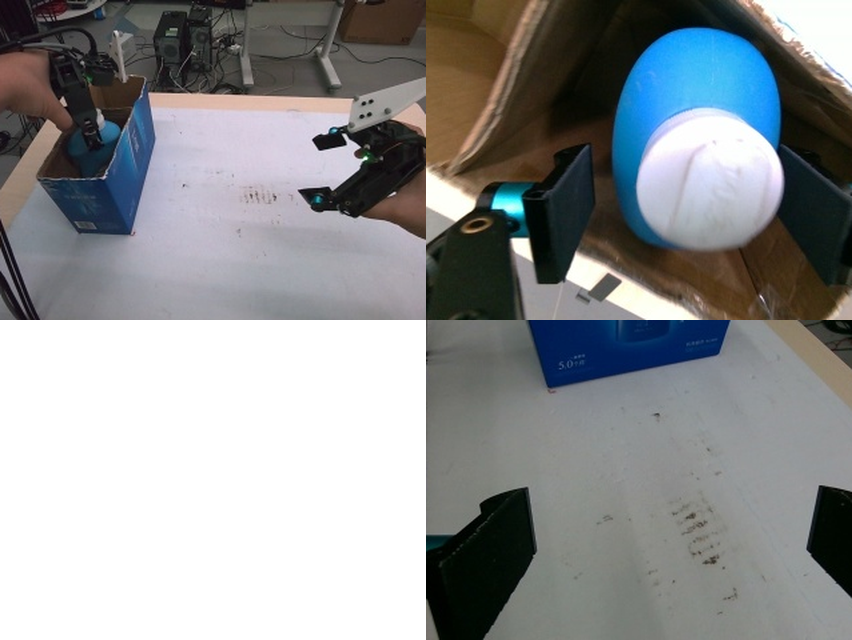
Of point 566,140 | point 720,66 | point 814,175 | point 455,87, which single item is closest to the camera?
point 814,175

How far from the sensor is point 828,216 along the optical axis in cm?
7.5

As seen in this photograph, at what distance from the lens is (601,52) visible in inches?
10.28

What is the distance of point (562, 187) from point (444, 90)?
11.1 cm

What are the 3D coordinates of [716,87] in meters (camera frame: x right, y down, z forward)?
(0.028, -0.026, 0.100)

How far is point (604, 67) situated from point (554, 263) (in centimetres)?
21.9

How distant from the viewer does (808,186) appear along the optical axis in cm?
8.4

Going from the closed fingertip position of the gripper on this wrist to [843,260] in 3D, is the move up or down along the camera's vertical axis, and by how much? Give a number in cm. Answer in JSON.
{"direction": "down", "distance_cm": 2.0}

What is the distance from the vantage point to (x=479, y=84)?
17.2 cm

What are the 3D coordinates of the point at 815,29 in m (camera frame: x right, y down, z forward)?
(0.139, -0.103, 0.217)

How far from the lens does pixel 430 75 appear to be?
0.153m

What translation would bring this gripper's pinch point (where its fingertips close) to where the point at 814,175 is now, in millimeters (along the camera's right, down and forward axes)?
(34, -2, -30)

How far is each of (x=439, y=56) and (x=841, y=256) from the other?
215 mm

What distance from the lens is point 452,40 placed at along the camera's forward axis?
201mm

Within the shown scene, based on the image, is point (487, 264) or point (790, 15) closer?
point (487, 264)

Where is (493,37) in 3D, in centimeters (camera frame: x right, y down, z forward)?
(-12.3, -10.3, 24.9)

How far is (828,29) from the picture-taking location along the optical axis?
0.712 feet

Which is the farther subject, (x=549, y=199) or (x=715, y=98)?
(x=715, y=98)

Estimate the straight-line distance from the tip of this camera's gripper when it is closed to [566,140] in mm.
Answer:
98

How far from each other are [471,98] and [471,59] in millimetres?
56

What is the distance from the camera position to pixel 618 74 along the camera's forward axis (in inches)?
10.48

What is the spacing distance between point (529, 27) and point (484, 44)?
0.164 metres

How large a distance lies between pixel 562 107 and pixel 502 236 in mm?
173

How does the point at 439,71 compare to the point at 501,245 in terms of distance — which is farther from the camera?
the point at 439,71

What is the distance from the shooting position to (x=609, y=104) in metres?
0.275

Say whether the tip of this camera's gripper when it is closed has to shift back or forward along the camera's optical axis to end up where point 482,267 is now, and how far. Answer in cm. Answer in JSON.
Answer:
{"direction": "back", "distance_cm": 5.5}

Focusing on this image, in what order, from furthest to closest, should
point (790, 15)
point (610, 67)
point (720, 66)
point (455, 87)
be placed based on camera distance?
point (610, 67)
point (790, 15)
point (455, 87)
point (720, 66)
